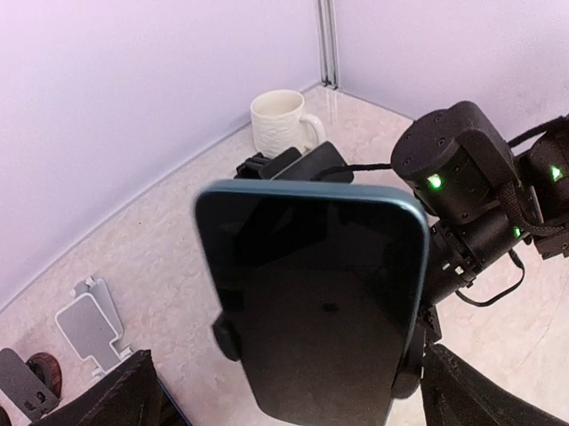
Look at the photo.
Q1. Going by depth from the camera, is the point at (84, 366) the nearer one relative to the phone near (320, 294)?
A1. no

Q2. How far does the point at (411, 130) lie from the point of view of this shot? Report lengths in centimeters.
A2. It's roughly 20.4cm from the lens.

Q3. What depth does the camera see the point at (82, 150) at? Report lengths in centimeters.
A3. 42.8cm.

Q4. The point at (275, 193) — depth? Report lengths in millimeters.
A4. It's roughly 83mm from the lens.

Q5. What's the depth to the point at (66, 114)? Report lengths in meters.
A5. 0.381m or so.

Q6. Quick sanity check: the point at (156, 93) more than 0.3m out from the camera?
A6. yes

